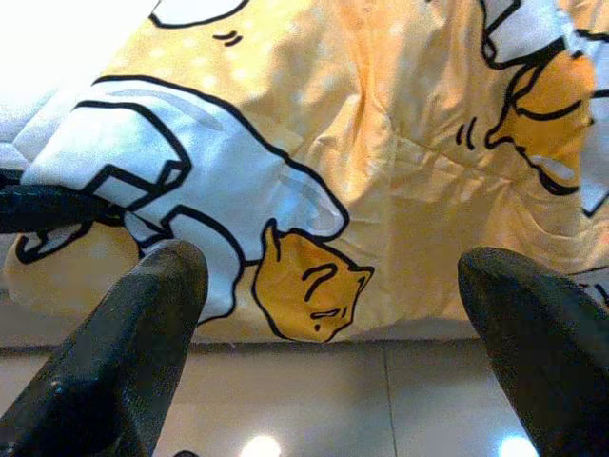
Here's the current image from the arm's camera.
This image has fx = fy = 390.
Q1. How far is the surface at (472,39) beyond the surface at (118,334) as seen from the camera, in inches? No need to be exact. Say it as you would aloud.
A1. nine inches

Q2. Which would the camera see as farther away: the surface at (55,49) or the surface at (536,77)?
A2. the surface at (55,49)

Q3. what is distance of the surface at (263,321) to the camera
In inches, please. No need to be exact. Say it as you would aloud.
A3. fifteen inches

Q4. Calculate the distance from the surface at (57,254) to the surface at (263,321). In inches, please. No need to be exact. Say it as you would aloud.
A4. seven inches

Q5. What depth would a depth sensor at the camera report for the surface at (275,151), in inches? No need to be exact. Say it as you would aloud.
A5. twelve inches

